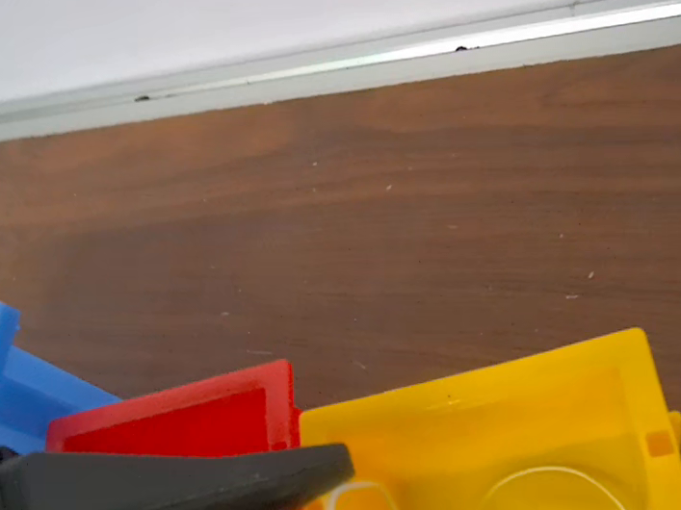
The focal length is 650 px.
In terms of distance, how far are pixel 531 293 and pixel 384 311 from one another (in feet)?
0.240

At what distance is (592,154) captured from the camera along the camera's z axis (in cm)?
33.5

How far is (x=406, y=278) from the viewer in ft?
1.115

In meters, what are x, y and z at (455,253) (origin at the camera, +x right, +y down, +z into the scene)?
(0.060, 0.002, 0.337)

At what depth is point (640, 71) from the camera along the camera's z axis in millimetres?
350

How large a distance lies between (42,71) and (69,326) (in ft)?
0.667

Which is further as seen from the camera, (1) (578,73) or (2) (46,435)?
(1) (578,73)

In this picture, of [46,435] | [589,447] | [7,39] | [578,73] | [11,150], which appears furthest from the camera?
[11,150]

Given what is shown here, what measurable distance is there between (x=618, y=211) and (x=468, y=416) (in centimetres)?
14.7

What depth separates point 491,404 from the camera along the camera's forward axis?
0.214 m

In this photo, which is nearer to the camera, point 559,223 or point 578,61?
point 559,223

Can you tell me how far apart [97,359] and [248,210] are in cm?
12.7

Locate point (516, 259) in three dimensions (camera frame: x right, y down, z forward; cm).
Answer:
(8.8, 0.4, 32.2)

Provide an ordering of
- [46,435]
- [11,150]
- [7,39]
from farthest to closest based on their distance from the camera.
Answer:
1. [11,150]
2. [7,39]
3. [46,435]

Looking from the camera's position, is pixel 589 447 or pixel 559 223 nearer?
pixel 589 447

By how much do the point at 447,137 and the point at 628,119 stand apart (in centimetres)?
9.3

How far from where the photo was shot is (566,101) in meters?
0.358

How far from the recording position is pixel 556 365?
20.7cm

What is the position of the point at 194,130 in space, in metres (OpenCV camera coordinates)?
(-0.099, -0.075, 0.465)

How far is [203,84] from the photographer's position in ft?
1.562

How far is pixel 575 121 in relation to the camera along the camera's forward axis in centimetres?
34.9

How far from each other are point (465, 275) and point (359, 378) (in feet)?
0.236

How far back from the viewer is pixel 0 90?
1.820ft
